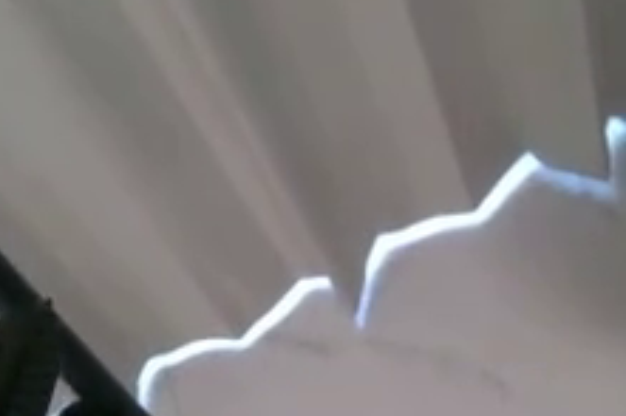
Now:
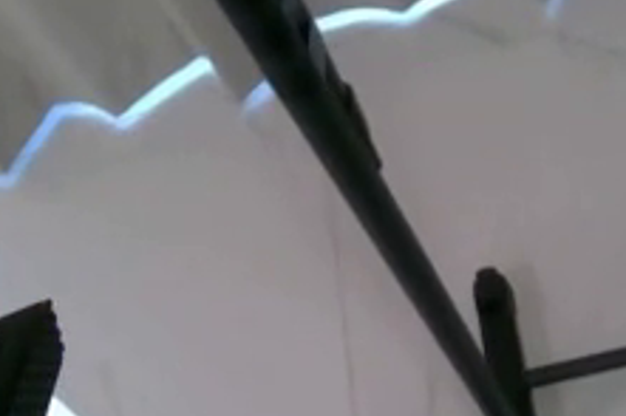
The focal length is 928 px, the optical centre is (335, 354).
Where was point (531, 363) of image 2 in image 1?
out of view
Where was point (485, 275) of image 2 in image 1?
out of view
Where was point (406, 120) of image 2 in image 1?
out of view
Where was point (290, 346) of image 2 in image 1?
out of view
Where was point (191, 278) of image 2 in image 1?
out of view
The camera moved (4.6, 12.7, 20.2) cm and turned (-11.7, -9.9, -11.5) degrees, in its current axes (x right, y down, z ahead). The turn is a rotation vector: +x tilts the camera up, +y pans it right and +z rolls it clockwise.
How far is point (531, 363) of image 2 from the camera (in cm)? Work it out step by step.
Match in image 1: out of view, so can't triangulate
Estimated depth ≈ 93.6 cm
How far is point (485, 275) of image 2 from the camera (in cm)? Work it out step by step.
Match in image 1: out of view, so can't triangulate
Estimated depth ≈ 96.1 cm
